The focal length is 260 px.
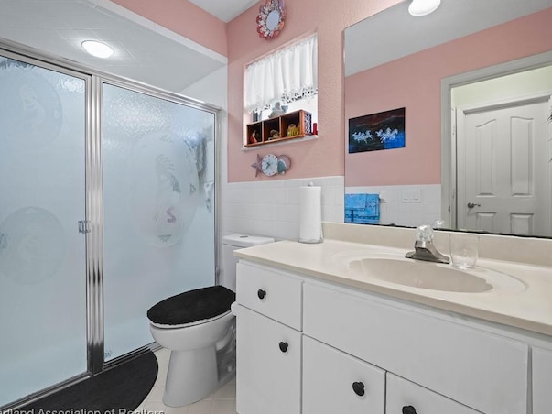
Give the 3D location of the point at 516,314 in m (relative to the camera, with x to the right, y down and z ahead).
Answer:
(0.49, 0.22, 0.54)

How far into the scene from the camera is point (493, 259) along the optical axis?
101 centimetres

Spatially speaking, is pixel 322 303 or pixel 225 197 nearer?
pixel 322 303

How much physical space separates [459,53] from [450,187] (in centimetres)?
55

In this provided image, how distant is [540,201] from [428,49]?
0.76 m

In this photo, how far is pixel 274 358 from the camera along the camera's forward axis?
100cm

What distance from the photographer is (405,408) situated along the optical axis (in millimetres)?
680

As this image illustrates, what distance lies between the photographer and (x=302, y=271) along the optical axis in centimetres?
90

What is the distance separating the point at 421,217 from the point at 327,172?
1.80 feet

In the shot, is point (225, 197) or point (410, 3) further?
point (225, 197)

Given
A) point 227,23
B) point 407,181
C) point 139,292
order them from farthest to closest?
point 227,23 → point 139,292 → point 407,181

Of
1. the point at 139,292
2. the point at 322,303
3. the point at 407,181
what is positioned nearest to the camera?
the point at 322,303

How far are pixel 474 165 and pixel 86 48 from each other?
2481 millimetres

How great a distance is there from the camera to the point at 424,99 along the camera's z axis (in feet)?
3.85

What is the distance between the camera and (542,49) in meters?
0.94

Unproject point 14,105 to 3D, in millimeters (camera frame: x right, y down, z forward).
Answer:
(-1302, -503, 1264)

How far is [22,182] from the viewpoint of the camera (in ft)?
4.26

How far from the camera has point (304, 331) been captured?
90 cm

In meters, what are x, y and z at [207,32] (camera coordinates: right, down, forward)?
(-0.52, -1.33, 1.97)

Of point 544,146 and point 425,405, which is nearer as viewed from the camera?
point 425,405

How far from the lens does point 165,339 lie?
1.25 metres

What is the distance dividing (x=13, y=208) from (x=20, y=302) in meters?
0.49

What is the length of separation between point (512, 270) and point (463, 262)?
137 millimetres
